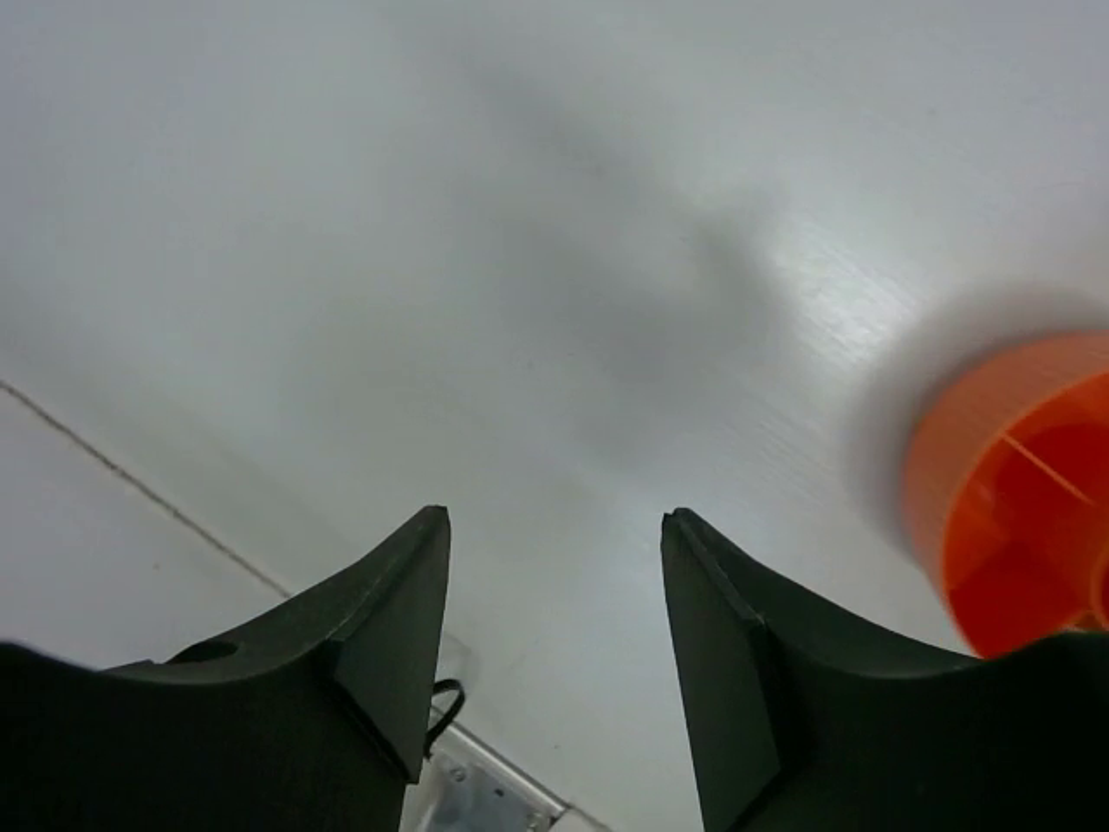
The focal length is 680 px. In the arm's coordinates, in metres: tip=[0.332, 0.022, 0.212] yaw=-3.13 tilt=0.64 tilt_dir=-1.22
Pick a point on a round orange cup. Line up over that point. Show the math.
Round orange cup: at (1007, 463)
Where the gripper would land: (661, 359)
Error right in the image ≈ 0.166 m
Error up in the image ≈ -0.040 m
Image right, in the arm's axes = (cos(yaw), sin(yaw)) = (cos(-3.13), sin(-3.13)) = (-1.000, -0.012)
Image up, in the arm's axes = (-sin(yaw), cos(yaw)) = (0.012, -1.000)
Move = error right × image right + error up × image up = 0.166 × (-1.000, -0.012) + (-0.040) × (0.012, -1.000) = (-0.166, 0.038) m
Goal = tip + move = (0.332, 0.022) + (-0.166, 0.038) = (0.166, 0.060) m
Distance to move = √((-0.166)² + 0.038²) = 0.170 m
Lined up to begin with (within 0.02 m)? 0.170 ≥ 0.02, so no
